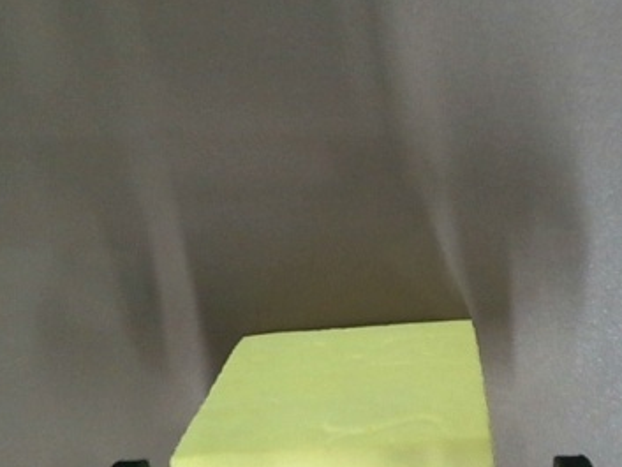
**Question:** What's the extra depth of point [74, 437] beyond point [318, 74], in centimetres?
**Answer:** Looks like 4.3 cm.

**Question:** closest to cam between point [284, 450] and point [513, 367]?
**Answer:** Point [284, 450] is the nearer one.

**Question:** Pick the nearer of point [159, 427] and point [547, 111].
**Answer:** Point [547, 111] is closer.

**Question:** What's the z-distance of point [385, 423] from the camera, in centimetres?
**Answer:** The camera is 13.3 cm from point [385, 423].

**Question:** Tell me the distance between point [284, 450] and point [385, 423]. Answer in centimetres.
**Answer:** That's roughly 2.0 cm.

